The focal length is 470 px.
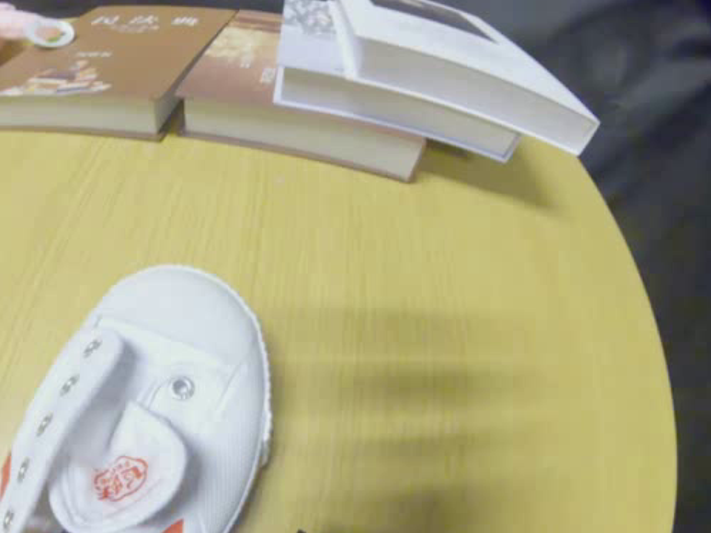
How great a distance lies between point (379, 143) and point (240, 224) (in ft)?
0.391

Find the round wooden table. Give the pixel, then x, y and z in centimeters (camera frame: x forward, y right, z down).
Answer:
(470, 382), at (23.9, 6.4, 6.5)

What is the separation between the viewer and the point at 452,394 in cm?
23.1

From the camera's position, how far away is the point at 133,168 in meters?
0.276

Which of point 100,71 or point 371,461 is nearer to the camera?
point 371,461

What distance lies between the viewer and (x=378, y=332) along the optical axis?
24.0cm

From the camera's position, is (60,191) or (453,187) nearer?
(60,191)

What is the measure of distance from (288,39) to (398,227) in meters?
0.183

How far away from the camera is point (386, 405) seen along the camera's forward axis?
0.216 meters

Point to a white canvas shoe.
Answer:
[151,411]

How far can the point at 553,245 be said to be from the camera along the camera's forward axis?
0.343m

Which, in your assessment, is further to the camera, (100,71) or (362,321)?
(100,71)

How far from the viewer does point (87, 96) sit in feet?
0.885

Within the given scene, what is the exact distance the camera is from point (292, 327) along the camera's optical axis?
0.750ft

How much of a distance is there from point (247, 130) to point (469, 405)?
23.9 centimetres

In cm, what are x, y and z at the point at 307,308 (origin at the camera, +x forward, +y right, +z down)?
(23.8, -2.5, 2.5)

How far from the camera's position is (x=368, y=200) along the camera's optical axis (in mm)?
306

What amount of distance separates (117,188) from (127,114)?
0.070 metres

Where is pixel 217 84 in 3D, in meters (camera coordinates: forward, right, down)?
(0.301, -0.082, -0.151)
